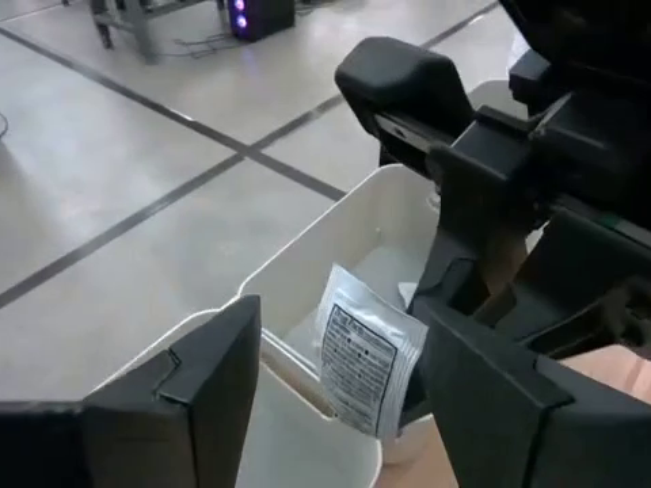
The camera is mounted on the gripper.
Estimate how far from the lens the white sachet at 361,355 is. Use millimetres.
about 109 mm
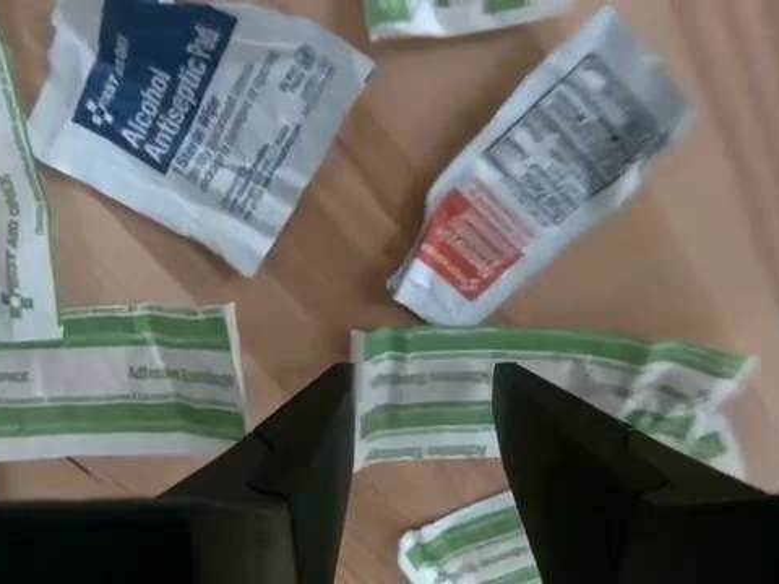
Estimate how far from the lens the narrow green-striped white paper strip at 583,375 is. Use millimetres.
about 119 mm
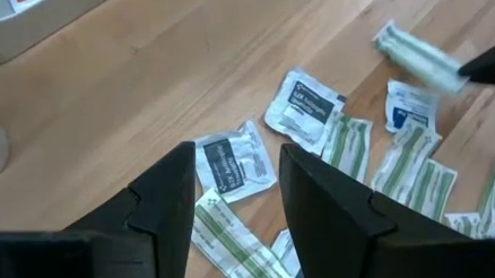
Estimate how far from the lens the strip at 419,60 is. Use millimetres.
about 322 mm
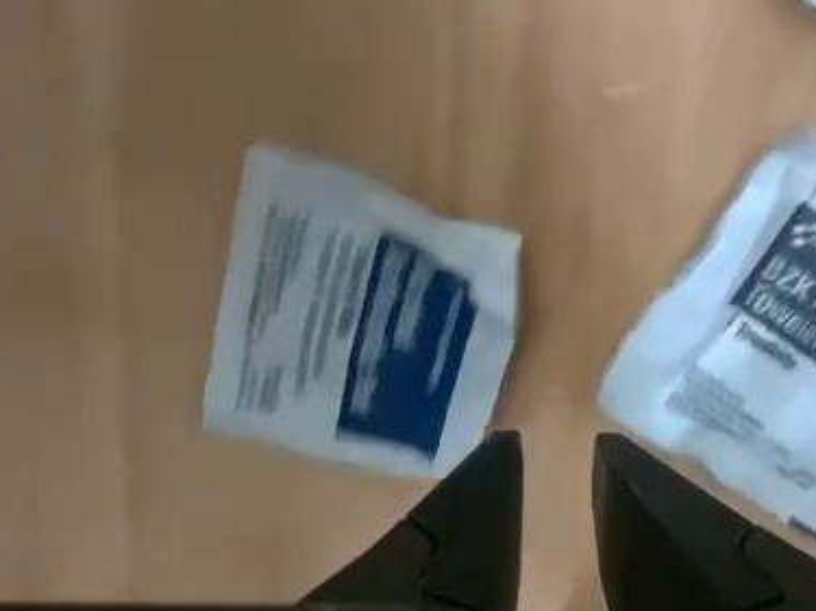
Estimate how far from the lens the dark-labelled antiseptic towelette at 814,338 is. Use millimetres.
about 119 mm
